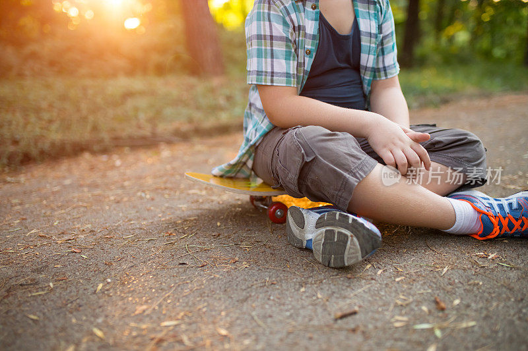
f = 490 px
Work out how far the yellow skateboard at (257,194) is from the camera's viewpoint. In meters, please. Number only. 1.308
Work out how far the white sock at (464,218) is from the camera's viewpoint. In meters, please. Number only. 1.138
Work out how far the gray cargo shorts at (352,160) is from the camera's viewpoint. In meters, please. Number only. 1.072
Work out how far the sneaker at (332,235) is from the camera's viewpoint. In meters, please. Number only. 1.045
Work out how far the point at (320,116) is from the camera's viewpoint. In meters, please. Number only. 1.200
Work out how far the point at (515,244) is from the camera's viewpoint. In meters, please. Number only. 1.144
